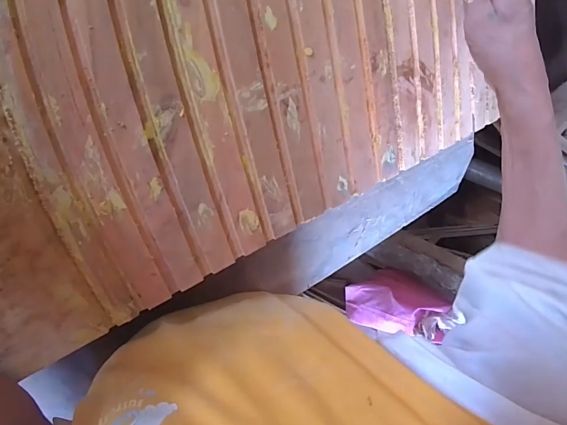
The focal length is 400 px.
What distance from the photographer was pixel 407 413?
0.203 meters

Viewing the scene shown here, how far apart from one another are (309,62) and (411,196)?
33.5 centimetres

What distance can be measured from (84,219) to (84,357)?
0.720 feet

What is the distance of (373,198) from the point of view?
0.536 m

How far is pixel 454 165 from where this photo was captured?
60.0 centimetres

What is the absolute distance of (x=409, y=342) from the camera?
275 millimetres

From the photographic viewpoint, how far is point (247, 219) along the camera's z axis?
0.338 m

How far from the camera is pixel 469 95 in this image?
424mm

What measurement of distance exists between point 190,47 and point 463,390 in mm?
285

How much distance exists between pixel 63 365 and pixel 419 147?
47.0cm

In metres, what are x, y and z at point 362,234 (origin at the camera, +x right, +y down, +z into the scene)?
(0.109, 0.030, 0.549)

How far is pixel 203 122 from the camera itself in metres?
0.285

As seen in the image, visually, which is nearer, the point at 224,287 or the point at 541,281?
the point at 541,281

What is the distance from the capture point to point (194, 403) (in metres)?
0.233

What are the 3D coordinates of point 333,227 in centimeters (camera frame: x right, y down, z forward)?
(6.5, 1.9, 51.8)

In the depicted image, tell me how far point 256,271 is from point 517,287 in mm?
290

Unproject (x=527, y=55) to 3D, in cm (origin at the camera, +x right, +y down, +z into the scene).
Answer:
(19.5, -13.0, 26.8)

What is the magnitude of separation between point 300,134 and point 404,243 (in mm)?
948

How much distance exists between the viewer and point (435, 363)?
0.241m

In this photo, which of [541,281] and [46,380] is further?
[46,380]
